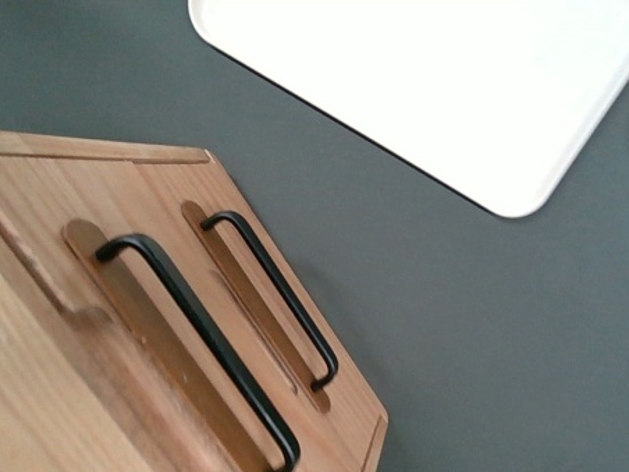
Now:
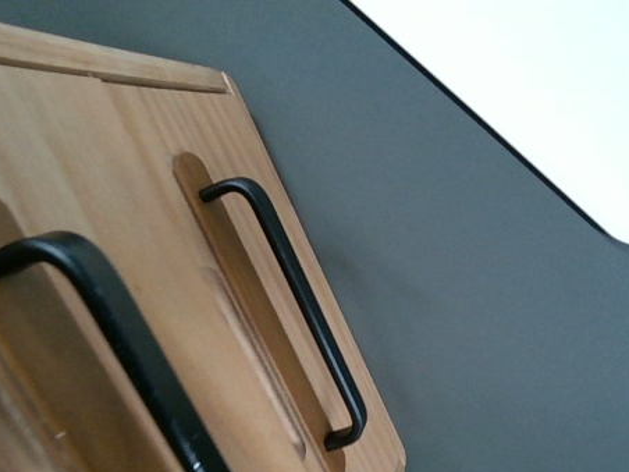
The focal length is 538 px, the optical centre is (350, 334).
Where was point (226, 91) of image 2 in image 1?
[209, 161]
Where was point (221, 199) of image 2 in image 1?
[215, 228]
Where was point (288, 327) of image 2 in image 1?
[274, 311]
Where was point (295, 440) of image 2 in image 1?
[289, 385]
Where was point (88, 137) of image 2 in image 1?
[130, 194]
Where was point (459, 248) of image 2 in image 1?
[394, 243]
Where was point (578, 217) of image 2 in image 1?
[471, 206]
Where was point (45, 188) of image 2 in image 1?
[114, 222]
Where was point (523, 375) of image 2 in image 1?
[461, 331]
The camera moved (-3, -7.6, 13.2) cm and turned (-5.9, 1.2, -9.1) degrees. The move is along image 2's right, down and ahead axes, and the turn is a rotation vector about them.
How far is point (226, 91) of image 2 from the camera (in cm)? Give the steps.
Same point in image 1: (209, 161)
Lens distortion: small
With the camera's turn undone = (209, 161) rotated by (5.9, -1.2, 9.1) degrees = (226, 74)
Shift in y = 74 − 91 = -17 px
Pixels from centre = 74 − 334 = -260 px
Depth = (focal length × move down − pixels from centre × move ahead) ÷ shift = (538 × (-7.6) − (-260) × 13.2) ÷ (-17) = (-4088.8 − (-3432)) ÷ (-17) = -656.8 ÷ (-17) = 38.6 cm
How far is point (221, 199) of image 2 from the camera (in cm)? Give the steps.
Same point in image 1: (215, 228)
Lens distortion: small
With the camera's turn undone = (215, 228) rotated by (5.9, -1.2, 9.1) degrees = (223, 147)
Shift in y = 147 − 199 = -52 px
Pixels from centre = 147 − 334 = -187 px
Depth = (focal length × move down − pixels from centre × move ahead) ÷ shift = (538 × (-7.6) − (-187) × 13.2) ÷ (-52) = (-4088.8 − (-2468.4)) ÷ (-52) = -1620.4 ÷ (-52) = 31.2 cm
